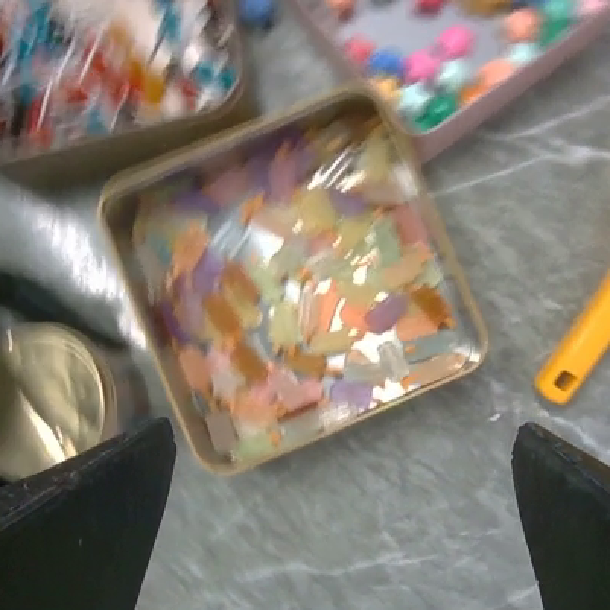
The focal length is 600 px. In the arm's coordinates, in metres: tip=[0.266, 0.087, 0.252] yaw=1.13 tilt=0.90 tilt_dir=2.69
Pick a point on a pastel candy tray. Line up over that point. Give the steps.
Pastel candy tray: pixel (397, 29)
Spot straight below the gripper: (352, 400)
Error right in the image ≈ 0.029 m
Error up in the image ≈ 0.248 m
Image right, in the arm's axes = (cos(yaw), sin(yaw)) = (cos(1.13), sin(1.13)) = (0.427, 0.904)
Image up, in the arm's axes = (-sin(yaw), cos(yaw)) = (-0.904, 0.427)
Move = error right * image right + error up * image up = 0.029 * (0.427, 0.904) + 0.248 * (-0.904, 0.427) = (-0.212, 0.132) m
Goal = tip + move = (0.266, 0.087) + (-0.212, 0.132) = (0.054, 0.219) m
Distance to move = sqrt((-0.212)^2 + 0.132^2) = 0.250 m
Lined up already (within 0.02 m)? 0.250 >= 0.02, so no
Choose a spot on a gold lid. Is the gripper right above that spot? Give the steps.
Gold lid: pixel (35, 402)
Spot straight below the gripper: (352, 400)
Error right in the image ≈ -0.175 m
Error up in the image ≈ 0.000 m
Image right, in the arm's axes = (cos(yaw), sin(yaw)) = (cos(1.13), sin(1.13)) = (0.427, 0.904)
Image up, in the arm's axes = (-sin(yaw), cos(yaw)) = (-0.904, 0.427)
Move = error right * image right + error up * image up = -0.175 * (0.427, 0.904) + 0.000 * (-0.904, 0.427) = (-0.075, -0.158) m
Goal = tip + move = (0.266, 0.087) + (-0.075, -0.158) = (0.191, -0.071) m
Distance to move = sqrt((-0.075)^2 + (-0.158)^2) = 0.175 m
Lined up (within 0.02 m)? 0.175 >= 0.02, so no
